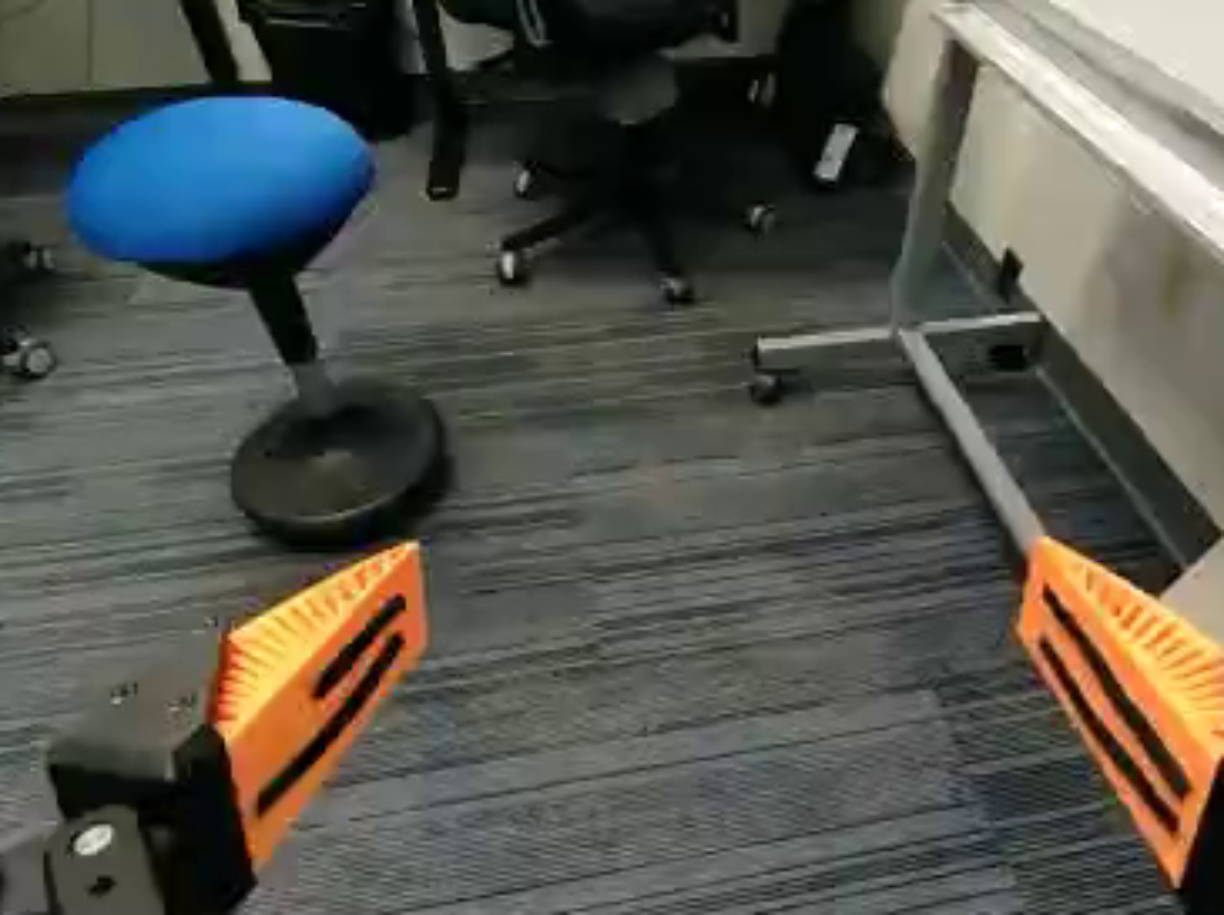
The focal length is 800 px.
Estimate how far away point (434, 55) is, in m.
2.189
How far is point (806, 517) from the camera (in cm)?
126.7
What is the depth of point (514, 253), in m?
1.749
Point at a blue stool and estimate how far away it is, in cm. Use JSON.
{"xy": [216, 189], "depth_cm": 84.4}
